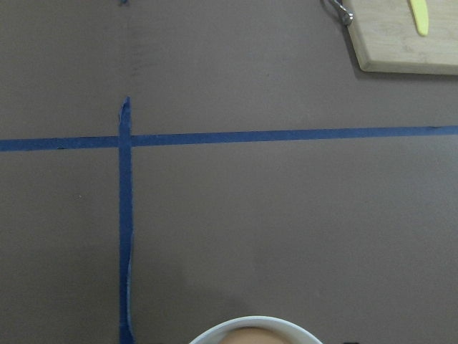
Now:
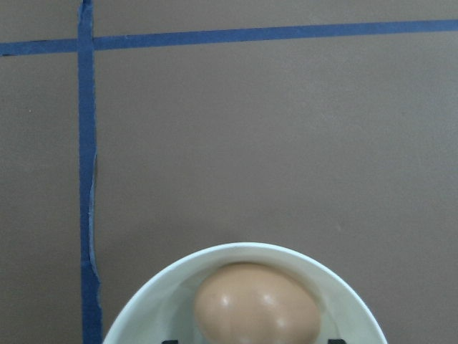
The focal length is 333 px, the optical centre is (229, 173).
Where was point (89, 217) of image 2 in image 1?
[126, 286]
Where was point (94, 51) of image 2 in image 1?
[131, 147]
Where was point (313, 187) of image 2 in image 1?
[299, 262]
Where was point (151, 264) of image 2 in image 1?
[175, 325]
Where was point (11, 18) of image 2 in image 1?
[64, 117]
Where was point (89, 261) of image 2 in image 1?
[126, 323]
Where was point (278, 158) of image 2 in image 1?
[273, 238]
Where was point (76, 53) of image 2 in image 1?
[117, 148]
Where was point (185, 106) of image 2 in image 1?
[202, 194]
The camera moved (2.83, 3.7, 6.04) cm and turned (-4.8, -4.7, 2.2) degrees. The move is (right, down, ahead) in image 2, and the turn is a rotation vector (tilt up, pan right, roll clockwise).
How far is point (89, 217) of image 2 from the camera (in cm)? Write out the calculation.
Same point in image 1: (126, 286)
Lens distortion: small
With the camera's turn undone = (126, 286) rotated by (4.8, 4.7, -2.2) degrees = (161, 257)
Disparity in x = 161 - 89 = 72 px
Pixels from centre = 161 - 229 = -68 px
Depth = (focal length * move right - pixels from centre * move ahead) / disparity = (333 * 2.83 - (-68) * 6.04) / 72 = (942.39 - (-410.72)) / 72 = 1353.11 / 72 = 18.8 cm
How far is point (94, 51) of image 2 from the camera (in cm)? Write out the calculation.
Same point in image 1: (131, 147)
Lens distortion: small
With the camera's turn undone = (131, 147) rotated by (4.8, 4.7, -2.2) degrees = (158, 123)
Disparity in y = 123 - 51 = 72 px
Pixels from centre = 123 - 173 = -50 px
Depth = (focal length * move down - pixels from centre * move ahead) / disparity = (333 * 3.7 - (-50) * 6.04) / 72 = (1232.1 - (-302)) / 72 = 1534.1 / 72 = 21.3 cm
